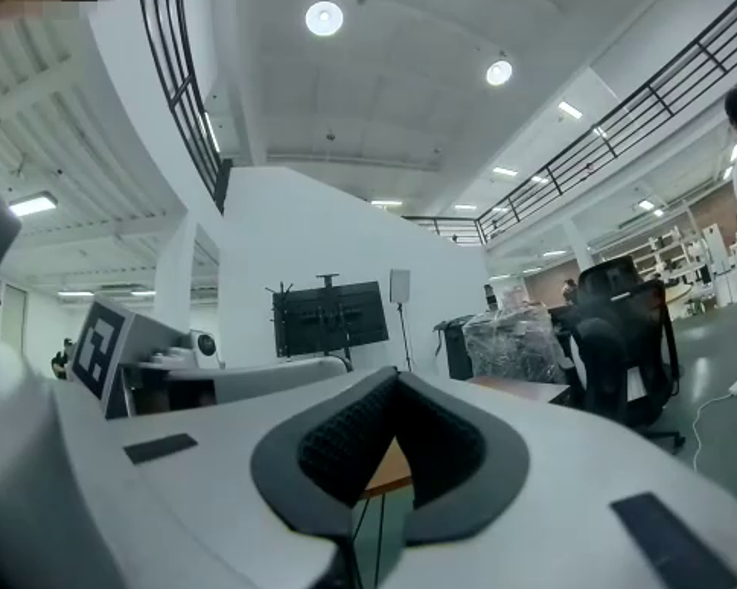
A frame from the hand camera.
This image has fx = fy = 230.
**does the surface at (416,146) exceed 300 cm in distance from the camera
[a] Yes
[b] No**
a

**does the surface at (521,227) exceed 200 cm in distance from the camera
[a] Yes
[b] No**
a

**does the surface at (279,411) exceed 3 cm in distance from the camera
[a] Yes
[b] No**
a

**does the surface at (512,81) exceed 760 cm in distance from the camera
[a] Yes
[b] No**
b

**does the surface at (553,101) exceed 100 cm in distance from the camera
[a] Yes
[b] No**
a

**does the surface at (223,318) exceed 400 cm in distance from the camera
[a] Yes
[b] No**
b

